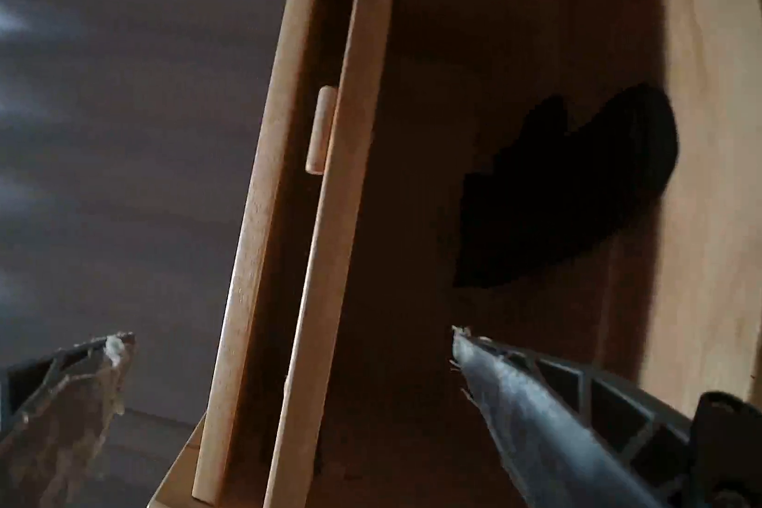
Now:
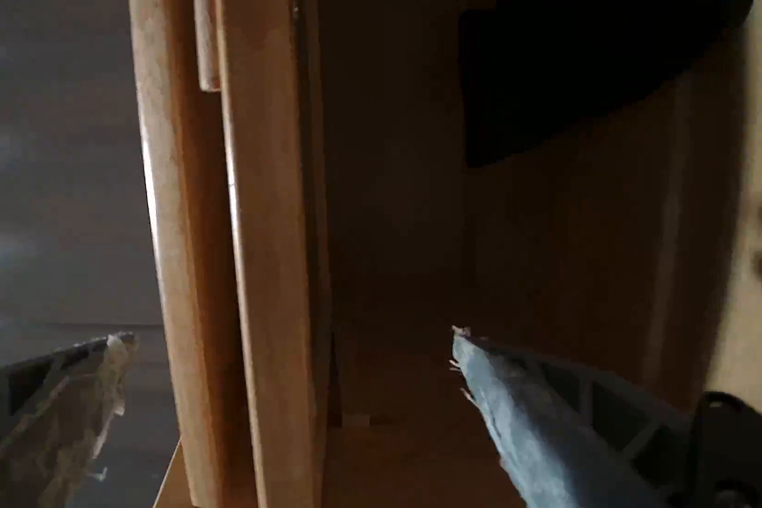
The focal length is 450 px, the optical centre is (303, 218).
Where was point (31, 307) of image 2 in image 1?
[0, 355]
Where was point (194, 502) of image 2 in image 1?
[194, 493]
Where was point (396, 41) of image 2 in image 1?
[410, 189]
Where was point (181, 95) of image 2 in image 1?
[281, 173]
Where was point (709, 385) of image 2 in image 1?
hidden
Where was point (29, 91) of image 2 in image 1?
[71, 157]
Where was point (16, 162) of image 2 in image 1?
[36, 215]
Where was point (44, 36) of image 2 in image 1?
[101, 115]
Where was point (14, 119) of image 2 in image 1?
[48, 177]
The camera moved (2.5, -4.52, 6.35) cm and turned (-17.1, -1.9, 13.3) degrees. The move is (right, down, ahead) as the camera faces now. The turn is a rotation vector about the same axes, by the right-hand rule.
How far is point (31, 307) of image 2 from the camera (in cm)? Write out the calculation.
In image 1: (0, 355)
Lens distortion: too large to triangulate
Depth by eye ~ 104.1 cm
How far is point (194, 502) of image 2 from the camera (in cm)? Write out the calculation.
In image 1: (194, 493)
Lens distortion: too large to triangulate
Depth by eye ~ 18.1 cm
